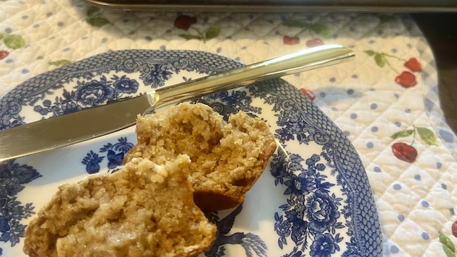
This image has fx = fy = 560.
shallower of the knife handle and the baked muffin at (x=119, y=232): baked muffin
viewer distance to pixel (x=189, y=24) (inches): 13.5
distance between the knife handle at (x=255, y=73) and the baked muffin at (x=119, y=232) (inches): 4.1
